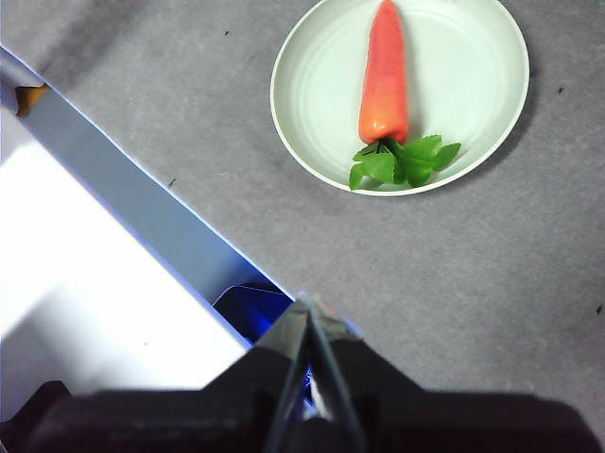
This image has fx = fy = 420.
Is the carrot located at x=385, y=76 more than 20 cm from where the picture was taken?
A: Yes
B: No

A

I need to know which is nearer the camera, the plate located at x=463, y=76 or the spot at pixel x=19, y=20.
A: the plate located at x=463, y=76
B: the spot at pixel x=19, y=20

A

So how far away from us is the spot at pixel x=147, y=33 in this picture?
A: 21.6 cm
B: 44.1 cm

B

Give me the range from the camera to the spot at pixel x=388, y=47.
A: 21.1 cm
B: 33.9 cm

B

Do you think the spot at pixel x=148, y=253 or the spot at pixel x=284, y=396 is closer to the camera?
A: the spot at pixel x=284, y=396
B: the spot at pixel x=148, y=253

A

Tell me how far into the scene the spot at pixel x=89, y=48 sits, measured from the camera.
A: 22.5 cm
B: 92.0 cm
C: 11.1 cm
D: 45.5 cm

D

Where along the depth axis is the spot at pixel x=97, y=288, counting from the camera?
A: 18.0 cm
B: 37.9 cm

B

